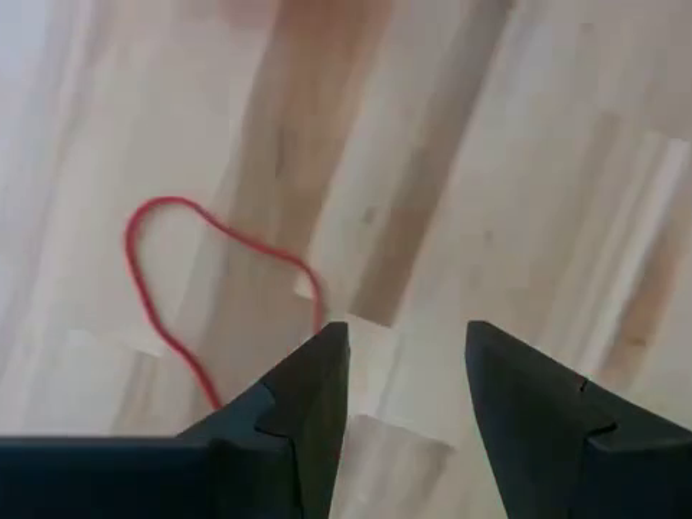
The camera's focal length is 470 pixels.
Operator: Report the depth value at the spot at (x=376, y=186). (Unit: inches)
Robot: Around 7.5 in.
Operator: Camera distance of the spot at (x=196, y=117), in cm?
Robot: Its depth is about 19.5 cm.
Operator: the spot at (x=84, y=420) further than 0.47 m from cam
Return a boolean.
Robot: false
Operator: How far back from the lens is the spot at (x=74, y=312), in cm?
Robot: Close to 20.7 cm.
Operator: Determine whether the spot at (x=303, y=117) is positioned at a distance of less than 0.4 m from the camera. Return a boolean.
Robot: true
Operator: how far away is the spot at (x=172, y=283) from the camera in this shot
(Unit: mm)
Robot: The spot at (x=172, y=283) sits about 202 mm away.
